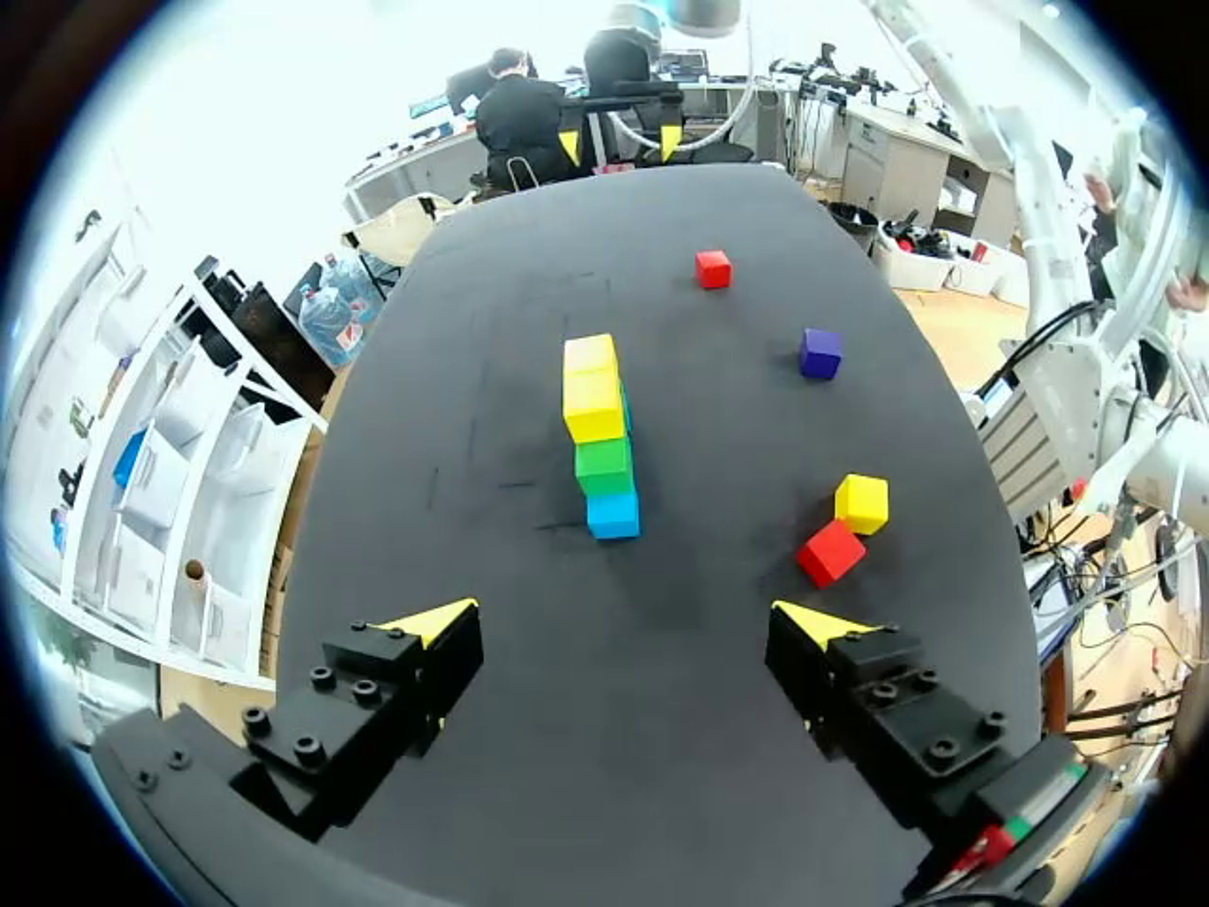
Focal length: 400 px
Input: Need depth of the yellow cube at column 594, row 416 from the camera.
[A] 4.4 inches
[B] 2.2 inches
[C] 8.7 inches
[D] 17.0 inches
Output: C
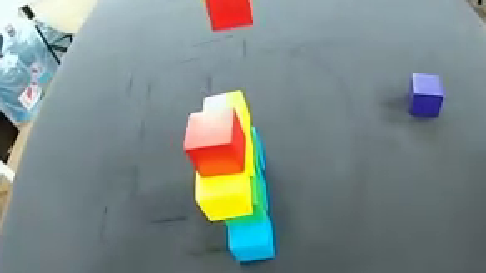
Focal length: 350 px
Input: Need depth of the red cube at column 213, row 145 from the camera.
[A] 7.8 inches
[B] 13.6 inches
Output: A
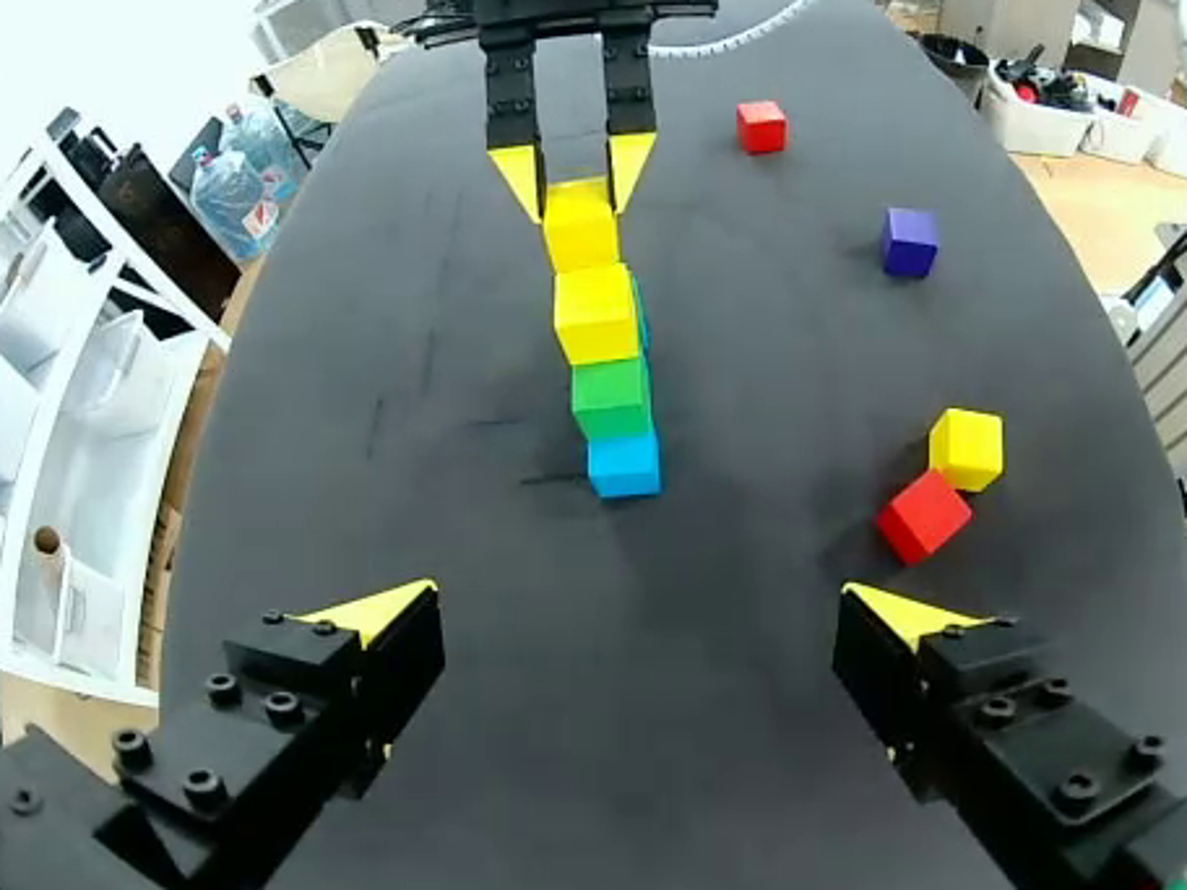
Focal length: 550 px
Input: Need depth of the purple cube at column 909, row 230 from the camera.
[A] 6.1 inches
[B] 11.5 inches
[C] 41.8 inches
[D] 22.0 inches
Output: B
